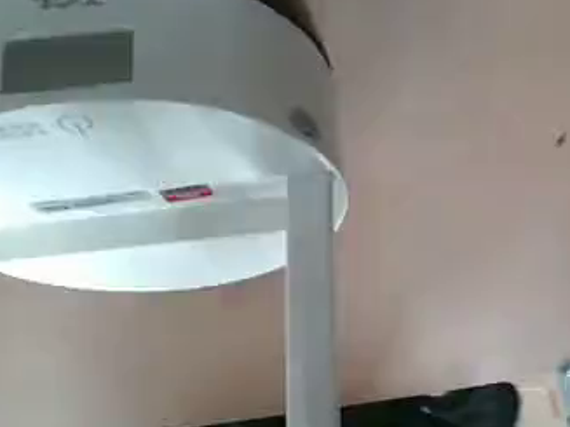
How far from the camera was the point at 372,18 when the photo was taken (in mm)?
187

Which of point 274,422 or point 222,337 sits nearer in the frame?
point 222,337

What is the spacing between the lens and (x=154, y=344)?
0.419 meters

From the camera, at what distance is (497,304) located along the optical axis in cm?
41.4

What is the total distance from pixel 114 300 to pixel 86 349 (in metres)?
0.084

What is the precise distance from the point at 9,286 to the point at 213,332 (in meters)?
0.125

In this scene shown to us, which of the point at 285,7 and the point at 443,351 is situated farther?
the point at 443,351

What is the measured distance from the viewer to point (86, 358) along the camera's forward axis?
431 mm

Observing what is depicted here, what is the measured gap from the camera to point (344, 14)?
0.607ft

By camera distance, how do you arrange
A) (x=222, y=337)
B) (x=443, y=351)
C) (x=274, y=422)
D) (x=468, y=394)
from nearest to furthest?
(x=222, y=337)
(x=443, y=351)
(x=274, y=422)
(x=468, y=394)

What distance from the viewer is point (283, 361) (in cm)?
48.2

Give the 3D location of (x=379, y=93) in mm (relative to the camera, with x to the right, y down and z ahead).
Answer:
(30, -38, 216)

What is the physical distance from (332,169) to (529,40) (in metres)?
0.079

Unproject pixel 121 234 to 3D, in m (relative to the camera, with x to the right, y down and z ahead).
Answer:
(-0.049, 0.007, 0.209)

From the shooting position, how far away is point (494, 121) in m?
0.235

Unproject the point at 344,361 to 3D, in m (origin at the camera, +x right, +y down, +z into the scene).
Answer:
(0.044, 0.111, 0.496)

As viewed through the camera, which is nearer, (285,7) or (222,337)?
(285,7)

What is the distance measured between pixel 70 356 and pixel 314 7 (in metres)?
0.313

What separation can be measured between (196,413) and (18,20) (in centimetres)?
50.1

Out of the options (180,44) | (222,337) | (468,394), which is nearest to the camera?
(180,44)

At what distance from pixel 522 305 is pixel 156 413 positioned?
0.335 metres

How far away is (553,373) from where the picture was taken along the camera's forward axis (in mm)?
620

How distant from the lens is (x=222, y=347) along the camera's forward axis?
440 mm
